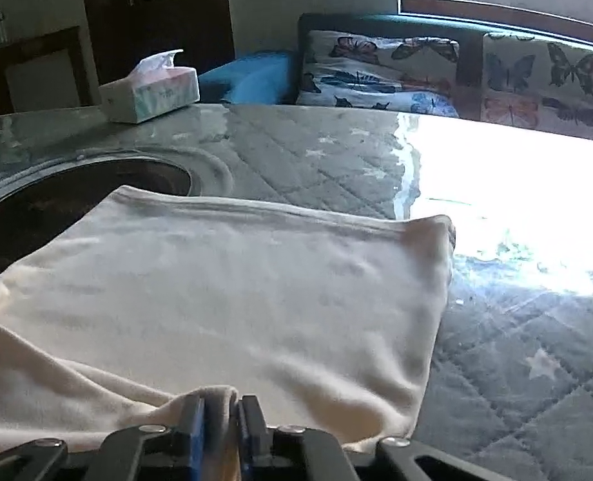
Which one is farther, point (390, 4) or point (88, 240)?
point (390, 4)

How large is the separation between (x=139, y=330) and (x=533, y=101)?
1790 millimetres

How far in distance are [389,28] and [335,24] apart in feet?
0.768

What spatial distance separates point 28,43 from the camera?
7.405 feet

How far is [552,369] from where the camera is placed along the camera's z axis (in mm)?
220

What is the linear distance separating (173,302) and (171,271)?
35mm

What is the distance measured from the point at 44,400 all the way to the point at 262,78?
157.8 centimetres

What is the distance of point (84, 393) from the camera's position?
0.186m

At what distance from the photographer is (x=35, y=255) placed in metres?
0.313

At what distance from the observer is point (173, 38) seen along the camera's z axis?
2.429 meters

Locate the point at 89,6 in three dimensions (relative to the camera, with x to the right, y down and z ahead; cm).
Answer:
(-110.1, -137.0, 229.7)

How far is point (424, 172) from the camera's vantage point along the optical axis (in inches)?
17.36

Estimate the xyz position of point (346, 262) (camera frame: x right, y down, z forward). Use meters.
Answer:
(0.032, 0.014, 0.303)

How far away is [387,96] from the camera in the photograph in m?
1.667

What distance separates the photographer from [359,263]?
11.89 inches

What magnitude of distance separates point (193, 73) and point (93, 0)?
220.0cm

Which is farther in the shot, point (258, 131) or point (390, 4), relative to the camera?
point (390, 4)

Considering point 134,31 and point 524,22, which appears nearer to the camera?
point 524,22

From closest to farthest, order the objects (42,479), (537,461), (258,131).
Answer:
(42,479)
(537,461)
(258,131)

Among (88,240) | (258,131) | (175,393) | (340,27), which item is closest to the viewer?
(175,393)

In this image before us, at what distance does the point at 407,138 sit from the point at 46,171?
0.418m

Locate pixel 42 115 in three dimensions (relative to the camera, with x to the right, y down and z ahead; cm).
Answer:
(-45.7, -24.4, 77.4)

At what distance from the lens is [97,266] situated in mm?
307
